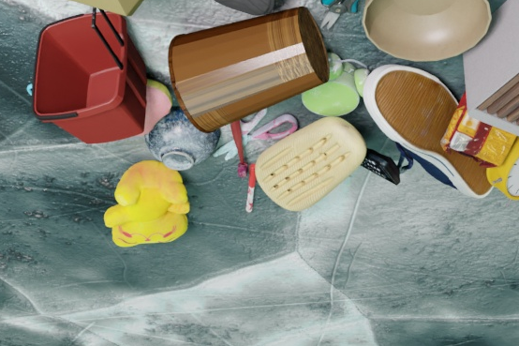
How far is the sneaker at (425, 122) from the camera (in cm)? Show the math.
Edges: (372, 70), (489, 193)
Physical span across the line of sight: about 24.1 cm
Span in pixels = sqrt((489 - 372)^2 + (193 - 70)^2) = 170 px
Focal length: about 860 px
Depth = focal length * physical span / span in pixels = 860 * 24.1 / 170 = 121.9 cm
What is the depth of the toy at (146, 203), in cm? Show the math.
Edges: (146, 160), (146, 244)
Physical span across the line of sight: about 13.7 cm
Span in pixels = 244 - 160 = 84 px
Depth = focal length * physical span / span in pixels = 860 * 13.7 / 84 = 140.3 cm
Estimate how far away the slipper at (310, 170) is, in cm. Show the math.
Edges: (265, 194), (356, 128)
Physical span across the line of sight: about 16.5 cm
Span in pixels = sqrt((356 - 265)^2 + (194 - 128)^2) = 112 px
Depth = focal length * physical span / span in pixels = 860 * 16.5 / 112 = 126.7 cm
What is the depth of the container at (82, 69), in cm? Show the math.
Edges: (93, 9), (92, 144)
Physical span across the line of sight: about 16.7 cm
Span in pixels = sqrt((93 - 92)^2 + (144 - 9)^2) = 135 px
Depth = focal length * physical span / span in pixels = 860 * 16.7 / 135 = 106.4 cm
